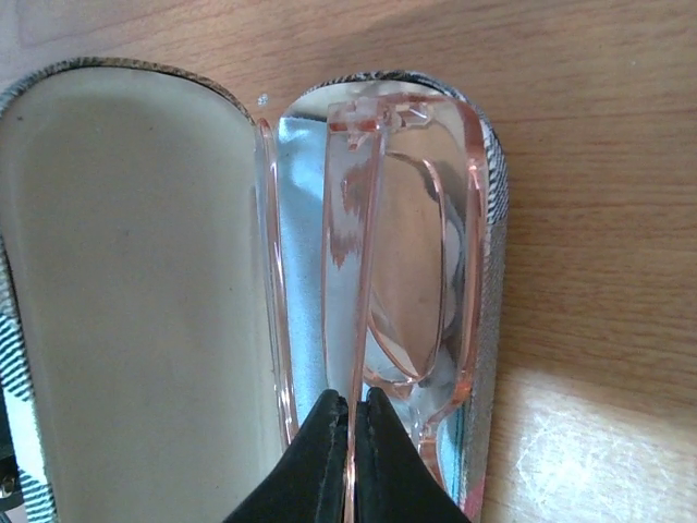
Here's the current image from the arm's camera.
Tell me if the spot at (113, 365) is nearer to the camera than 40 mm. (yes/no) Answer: No
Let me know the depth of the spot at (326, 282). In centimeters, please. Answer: It's about 10.8 cm away.
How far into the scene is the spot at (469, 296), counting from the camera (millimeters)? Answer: 94 mm or so.
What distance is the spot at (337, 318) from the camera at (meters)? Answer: That's 0.107 m.
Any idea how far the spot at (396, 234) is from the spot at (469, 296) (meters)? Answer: Looks like 0.022 m.
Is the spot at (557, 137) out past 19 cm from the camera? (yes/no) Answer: No
